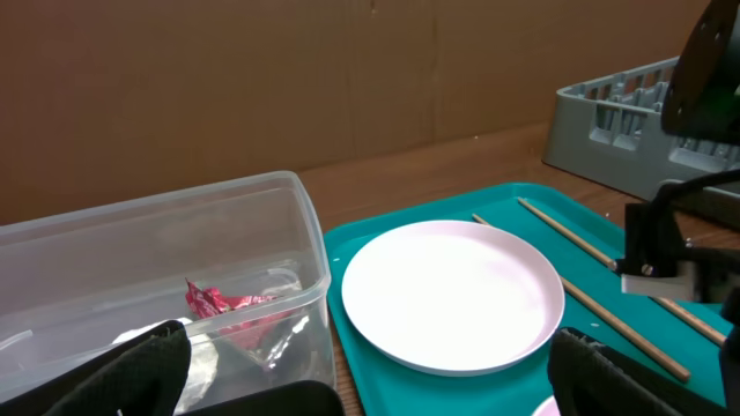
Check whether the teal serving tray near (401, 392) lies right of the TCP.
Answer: yes
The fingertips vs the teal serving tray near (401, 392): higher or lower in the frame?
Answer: higher
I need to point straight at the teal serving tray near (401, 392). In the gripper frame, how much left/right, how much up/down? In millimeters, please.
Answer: 23 millimeters right, 161 millimeters down
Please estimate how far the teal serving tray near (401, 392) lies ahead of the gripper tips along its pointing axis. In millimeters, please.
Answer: ~111 millimeters
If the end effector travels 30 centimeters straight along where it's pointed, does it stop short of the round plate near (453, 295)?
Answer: no
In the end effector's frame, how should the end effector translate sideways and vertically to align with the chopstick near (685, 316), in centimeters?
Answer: 25 centimeters right, 13 centimeters down
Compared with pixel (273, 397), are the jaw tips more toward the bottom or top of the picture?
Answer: top
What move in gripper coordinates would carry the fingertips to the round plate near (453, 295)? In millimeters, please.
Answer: 75 millimeters right, 145 millimeters down, 198 millimeters forward
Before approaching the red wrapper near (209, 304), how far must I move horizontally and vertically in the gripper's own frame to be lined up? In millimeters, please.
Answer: 146 millimeters left, 155 millimeters down
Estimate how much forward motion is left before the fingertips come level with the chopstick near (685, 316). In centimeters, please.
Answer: ~16 centimeters
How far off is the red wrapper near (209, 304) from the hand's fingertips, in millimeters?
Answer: ~290 millimeters
